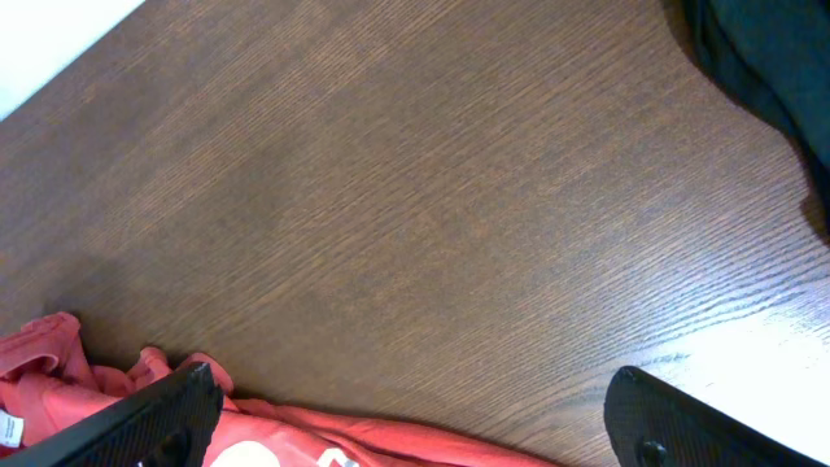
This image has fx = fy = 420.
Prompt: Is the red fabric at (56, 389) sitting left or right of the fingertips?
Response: left

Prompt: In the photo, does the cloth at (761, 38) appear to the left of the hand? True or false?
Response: false

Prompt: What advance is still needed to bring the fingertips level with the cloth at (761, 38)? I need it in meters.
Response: 0.196 meters

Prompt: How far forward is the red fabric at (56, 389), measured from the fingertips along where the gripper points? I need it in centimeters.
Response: 14.1 centimeters

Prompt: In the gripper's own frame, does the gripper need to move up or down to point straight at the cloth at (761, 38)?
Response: up

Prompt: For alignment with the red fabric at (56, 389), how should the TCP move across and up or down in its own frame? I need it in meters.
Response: 0.243 meters to the left and 0.145 meters down

